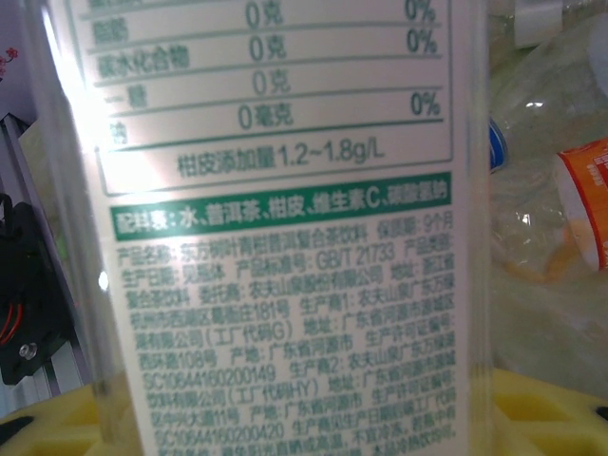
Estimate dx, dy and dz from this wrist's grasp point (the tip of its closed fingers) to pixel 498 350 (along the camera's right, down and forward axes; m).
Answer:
(0.095, 0.025, 0.092)

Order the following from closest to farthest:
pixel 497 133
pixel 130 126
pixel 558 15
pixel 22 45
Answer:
pixel 130 126
pixel 497 133
pixel 558 15
pixel 22 45

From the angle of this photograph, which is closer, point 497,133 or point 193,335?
point 193,335

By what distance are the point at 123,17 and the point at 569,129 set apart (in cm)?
24.7

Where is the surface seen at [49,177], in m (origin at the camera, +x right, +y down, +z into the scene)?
(-0.293, -0.059, 0.417)

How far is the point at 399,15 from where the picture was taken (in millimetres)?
43

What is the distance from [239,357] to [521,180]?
0.720 feet

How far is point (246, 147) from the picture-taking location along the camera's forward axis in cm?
4.2

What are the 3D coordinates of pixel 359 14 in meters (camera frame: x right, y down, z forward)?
(0.006, -0.024, 0.042)

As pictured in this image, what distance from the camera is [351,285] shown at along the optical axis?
0.045 meters

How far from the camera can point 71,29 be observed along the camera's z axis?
41 millimetres

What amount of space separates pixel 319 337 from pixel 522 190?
8.25 inches

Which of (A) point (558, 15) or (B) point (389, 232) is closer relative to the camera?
(B) point (389, 232)

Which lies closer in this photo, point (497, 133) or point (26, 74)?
point (497, 133)

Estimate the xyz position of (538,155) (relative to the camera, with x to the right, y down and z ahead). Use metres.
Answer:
(0.136, -0.043, 0.215)

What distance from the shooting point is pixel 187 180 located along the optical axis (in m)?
0.042

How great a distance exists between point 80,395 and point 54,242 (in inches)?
14.58

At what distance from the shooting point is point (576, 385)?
0.168 metres

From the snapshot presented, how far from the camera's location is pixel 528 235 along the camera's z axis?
0.201 metres

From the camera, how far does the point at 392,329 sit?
46mm

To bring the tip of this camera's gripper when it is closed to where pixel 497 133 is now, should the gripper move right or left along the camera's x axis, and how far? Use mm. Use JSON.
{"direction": "right", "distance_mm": 94}

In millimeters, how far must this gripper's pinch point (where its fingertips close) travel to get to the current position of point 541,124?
215

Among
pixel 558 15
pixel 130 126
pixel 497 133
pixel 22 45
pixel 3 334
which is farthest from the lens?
pixel 22 45

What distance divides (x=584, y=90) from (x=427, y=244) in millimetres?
243

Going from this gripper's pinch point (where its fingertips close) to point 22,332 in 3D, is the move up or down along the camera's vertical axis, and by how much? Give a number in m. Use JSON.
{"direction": "down", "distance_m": 0.055}

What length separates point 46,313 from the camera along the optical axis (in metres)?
0.321
